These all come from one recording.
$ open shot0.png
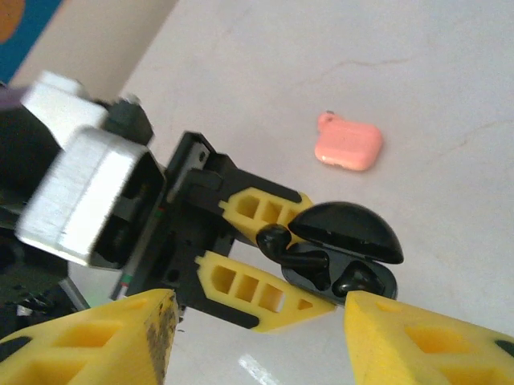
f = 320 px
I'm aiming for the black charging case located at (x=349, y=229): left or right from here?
Right!
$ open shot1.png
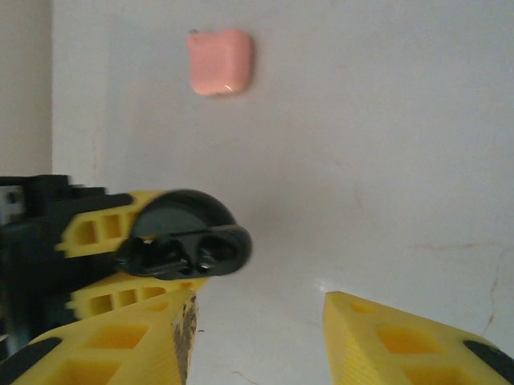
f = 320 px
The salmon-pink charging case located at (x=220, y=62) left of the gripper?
yes
